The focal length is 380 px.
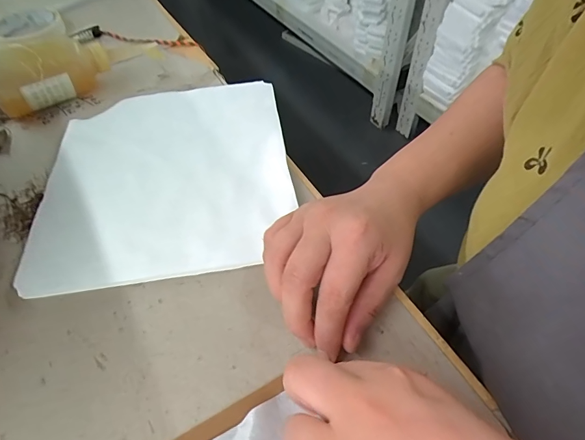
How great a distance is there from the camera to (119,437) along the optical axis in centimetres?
21.9

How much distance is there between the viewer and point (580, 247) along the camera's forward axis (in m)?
0.16

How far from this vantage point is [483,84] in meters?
0.34

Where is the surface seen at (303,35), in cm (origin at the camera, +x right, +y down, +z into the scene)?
(5.0, -85.3, 176.7)

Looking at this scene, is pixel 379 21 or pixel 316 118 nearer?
pixel 379 21

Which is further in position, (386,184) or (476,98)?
(476,98)

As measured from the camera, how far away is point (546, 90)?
0.20 meters

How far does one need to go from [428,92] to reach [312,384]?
4.629ft

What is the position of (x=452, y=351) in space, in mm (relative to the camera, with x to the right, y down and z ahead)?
(101, 83, 242)

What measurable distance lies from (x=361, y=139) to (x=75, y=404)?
1556 millimetres

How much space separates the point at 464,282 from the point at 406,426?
3.77 inches

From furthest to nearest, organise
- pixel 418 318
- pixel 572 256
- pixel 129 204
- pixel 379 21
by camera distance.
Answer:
pixel 379 21 → pixel 129 204 → pixel 418 318 → pixel 572 256

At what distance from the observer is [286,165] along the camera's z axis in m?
0.33

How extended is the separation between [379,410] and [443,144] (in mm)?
224

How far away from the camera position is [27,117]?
401 millimetres

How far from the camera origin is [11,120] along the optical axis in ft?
1.30

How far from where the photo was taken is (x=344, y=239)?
230 mm

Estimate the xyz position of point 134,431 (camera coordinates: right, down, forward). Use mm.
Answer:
(-92, 123, 222)

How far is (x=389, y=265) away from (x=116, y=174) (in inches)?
9.86

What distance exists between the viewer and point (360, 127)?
1651 mm

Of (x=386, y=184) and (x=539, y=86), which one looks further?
(x=386, y=184)

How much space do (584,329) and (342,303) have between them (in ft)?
0.37

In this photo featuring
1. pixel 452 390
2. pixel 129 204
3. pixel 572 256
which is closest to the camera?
pixel 572 256
